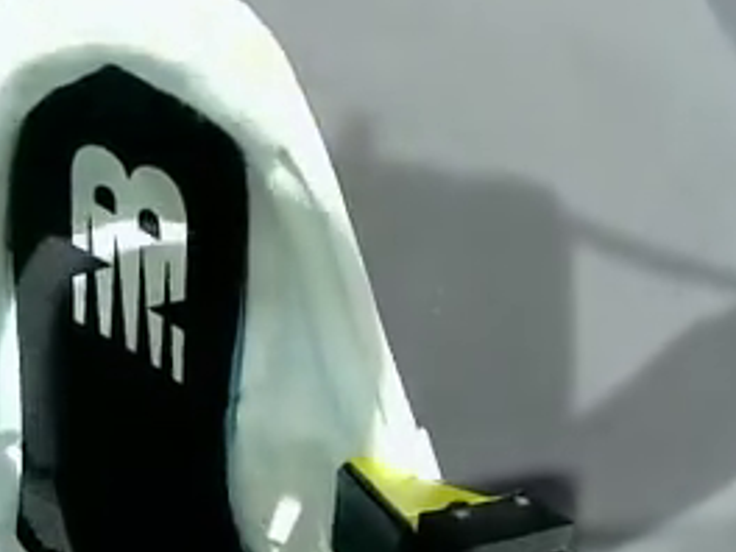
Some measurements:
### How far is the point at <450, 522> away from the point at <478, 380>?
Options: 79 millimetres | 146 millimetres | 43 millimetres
146 millimetres

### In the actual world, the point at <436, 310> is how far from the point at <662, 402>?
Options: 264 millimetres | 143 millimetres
143 millimetres

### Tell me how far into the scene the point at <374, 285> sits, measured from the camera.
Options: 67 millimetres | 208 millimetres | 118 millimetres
208 millimetres

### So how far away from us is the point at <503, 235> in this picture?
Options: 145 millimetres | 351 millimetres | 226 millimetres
226 millimetres

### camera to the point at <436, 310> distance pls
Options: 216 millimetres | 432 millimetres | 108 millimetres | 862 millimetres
216 millimetres

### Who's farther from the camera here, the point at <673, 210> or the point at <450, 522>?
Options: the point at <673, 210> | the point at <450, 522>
the point at <673, 210>

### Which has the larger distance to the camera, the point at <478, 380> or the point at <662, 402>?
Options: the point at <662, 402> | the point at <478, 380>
the point at <662, 402>

